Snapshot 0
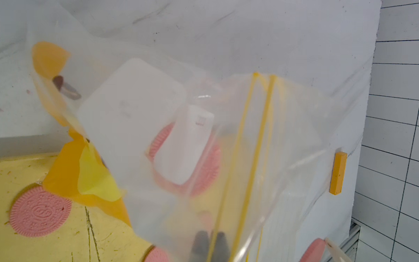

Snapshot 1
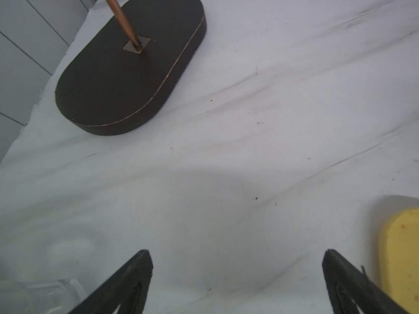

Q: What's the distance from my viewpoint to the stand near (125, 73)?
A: 20.3 cm
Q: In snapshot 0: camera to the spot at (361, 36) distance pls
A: 51.3 cm
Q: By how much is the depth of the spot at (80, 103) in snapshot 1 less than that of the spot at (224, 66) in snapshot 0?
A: 10.2 cm
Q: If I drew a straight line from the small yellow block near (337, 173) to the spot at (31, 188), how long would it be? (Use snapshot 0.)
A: 57.0 cm
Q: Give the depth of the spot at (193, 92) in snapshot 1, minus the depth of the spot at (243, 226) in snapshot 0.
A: 12.5 cm
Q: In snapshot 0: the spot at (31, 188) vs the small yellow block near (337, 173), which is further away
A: the small yellow block near (337, 173)
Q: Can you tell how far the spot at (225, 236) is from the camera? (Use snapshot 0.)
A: 7.8 cm
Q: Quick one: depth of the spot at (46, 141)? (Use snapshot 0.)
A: 20.0 cm
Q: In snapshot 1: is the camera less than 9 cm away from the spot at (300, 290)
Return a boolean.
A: false
